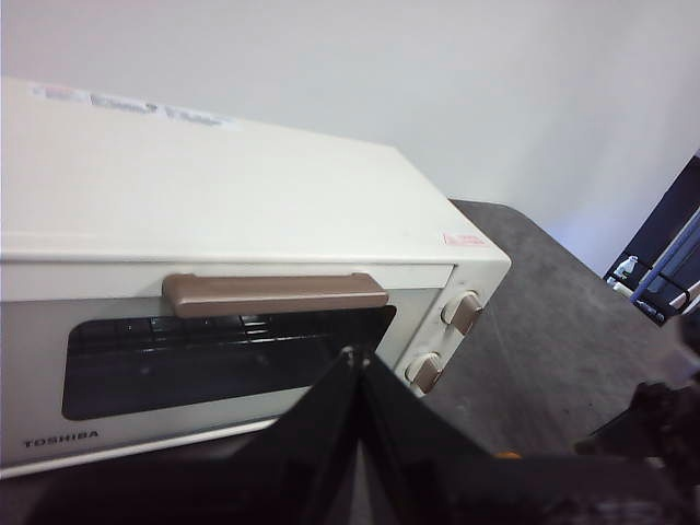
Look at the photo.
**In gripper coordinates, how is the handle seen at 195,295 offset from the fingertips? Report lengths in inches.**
3.3 in left, 1.2 in down and 4.8 in forward

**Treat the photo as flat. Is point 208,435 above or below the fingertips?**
Below

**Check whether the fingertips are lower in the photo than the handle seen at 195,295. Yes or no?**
Yes

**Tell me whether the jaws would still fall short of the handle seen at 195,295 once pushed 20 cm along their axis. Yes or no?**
No

